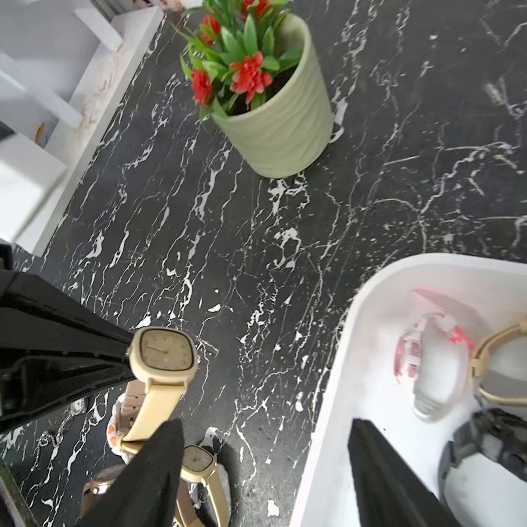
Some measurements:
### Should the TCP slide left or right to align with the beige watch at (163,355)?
Left.

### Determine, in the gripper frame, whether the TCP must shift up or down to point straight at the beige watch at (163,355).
Down.

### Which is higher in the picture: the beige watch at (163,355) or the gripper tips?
The beige watch at (163,355).

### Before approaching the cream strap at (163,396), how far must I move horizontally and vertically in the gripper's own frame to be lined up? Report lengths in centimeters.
Left 5.9 cm and down 3.6 cm.

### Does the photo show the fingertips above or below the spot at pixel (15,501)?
Above.

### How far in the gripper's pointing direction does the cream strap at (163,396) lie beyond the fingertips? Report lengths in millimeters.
~46 mm.

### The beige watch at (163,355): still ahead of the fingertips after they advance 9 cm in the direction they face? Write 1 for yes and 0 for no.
0

